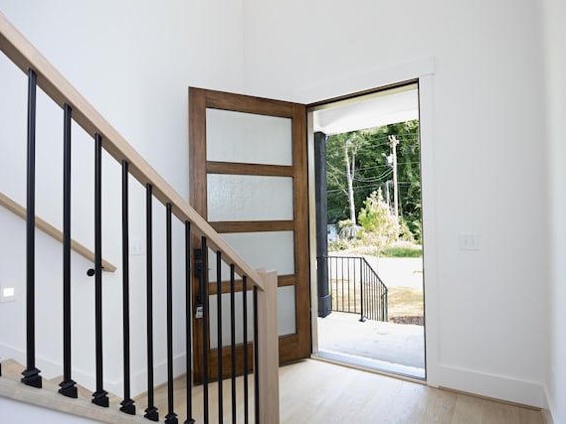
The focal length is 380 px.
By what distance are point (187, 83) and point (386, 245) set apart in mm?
5600

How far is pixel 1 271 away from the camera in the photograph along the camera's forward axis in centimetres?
186

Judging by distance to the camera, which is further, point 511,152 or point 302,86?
point 302,86

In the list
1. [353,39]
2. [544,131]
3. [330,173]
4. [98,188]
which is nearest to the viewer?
[98,188]

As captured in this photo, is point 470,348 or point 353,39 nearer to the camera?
point 470,348

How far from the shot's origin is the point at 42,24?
213 centimetres

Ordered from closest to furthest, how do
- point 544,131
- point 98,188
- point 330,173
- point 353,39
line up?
point 98,188
point 544,131
point 353,39
point 330,173

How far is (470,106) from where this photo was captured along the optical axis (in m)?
2.45

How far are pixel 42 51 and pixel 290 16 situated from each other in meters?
1.99

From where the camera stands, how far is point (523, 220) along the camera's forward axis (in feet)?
7.49

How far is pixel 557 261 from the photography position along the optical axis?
188cm

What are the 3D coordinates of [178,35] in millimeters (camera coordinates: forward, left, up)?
(2915, 810, 1373)

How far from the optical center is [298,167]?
313 cm

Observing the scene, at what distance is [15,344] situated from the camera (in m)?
1.87

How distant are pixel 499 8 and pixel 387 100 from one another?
1855 millimetres

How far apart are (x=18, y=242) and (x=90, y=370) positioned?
0.88 meters

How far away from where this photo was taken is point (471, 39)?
2454mm

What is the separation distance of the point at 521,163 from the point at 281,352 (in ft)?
7.04

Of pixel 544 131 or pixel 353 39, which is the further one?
pixel 353 39

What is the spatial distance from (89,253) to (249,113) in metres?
1.56

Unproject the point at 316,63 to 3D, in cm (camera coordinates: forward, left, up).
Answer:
(313, -28, 124)

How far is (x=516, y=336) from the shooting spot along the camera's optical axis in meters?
2.29

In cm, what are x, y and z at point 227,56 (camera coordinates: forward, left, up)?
(335, 50, 139)
